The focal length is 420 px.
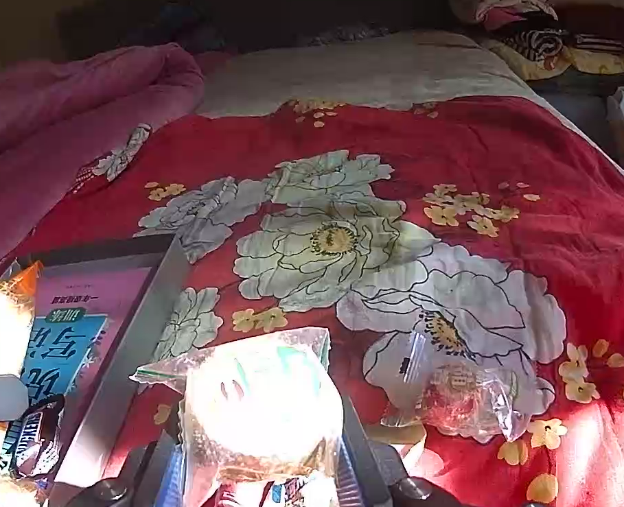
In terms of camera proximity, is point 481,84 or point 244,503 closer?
point 244,503

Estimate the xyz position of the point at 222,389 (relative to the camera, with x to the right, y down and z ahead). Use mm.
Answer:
(-21, 32, 93)

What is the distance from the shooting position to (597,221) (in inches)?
11.96

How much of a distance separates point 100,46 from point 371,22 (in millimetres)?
1508

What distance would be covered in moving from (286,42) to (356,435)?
2112mm

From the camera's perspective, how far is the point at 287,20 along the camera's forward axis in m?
1.859

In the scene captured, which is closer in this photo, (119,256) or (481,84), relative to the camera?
(119,256)

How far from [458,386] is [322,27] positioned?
2.036 meters

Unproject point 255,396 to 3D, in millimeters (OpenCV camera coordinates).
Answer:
(-13, 33, 92)

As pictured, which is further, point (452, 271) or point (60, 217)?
point (60, 217)

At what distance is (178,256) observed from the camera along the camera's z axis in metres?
0.358

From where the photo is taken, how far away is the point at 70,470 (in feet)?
0.610

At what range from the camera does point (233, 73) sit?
1375 mm

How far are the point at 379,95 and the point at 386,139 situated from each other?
11.94 inches

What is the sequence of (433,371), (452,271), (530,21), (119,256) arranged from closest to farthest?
(433,371)
(452,271)
(119,256)
(530,21)

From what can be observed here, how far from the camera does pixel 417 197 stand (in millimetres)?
395

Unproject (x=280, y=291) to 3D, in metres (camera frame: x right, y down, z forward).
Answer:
(-0.023, 0.028, 0.312)

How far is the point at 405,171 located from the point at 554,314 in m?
0.249

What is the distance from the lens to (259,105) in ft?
2.821

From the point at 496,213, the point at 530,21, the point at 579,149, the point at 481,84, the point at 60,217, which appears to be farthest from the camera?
the point at 530,21

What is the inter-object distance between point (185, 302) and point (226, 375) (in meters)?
0.254

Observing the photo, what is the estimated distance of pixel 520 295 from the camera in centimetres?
24.6

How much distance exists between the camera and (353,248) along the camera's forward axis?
1.119ft
